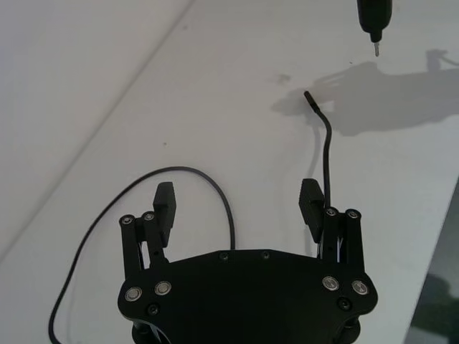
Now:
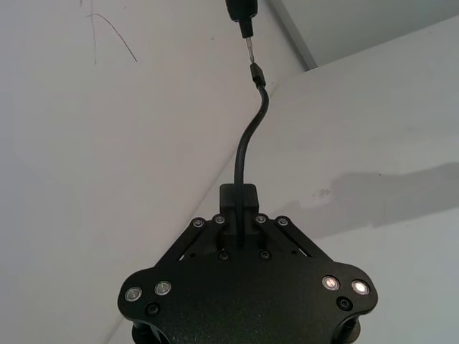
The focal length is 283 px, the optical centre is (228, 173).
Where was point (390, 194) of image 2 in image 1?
[364, 91]
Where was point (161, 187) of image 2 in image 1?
[93, 53]
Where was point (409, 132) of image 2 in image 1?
[401, 21]
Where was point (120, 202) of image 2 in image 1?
[33, 64]
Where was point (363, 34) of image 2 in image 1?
out of view
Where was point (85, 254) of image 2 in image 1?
out of view
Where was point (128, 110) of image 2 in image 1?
out of view
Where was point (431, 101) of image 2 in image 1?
out of view
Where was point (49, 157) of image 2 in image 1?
out of view
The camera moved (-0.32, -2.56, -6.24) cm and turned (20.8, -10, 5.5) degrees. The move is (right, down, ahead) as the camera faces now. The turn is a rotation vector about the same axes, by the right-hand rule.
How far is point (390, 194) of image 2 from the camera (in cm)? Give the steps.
Same point in image 1: (364, 91)
Lens distortion: small
Corrected for the turn = (364, 91) rotated by (-20.8, 10, -5.5) degrees = (418, 177)
Shift in x = 418 - 390 = 28 px
Pixels from centre = 418 - 228 = 190 px
Depth = (focal length * move right - pixels from centre * move ahead) / shift = (283 * (-0.32) - 190 * (-6.24)) / 28 = (-90.56 - (-1185.6)) / 28 = 1095.04 / 28 = 39.1 cm
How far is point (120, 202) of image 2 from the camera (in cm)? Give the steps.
Same point in image 1: (33, 64)
Lens distortion: small
Corrected for the turn = (33, 64) rotated by (-20.8, 10, -5.5) degrees = (103, 190)
Shift in x = 103 - 120 = -17 px
Pixels from centre = 103 - 228 = -125 px
Depth = (focal length * move right - pixels from centre * move ahead) / shift = (283 * (-0.32) - (-125) * (-6.24)) / (-17) = (-90.56 - 780) / (-17) = -870.56 / (-17) = 51.2 cm
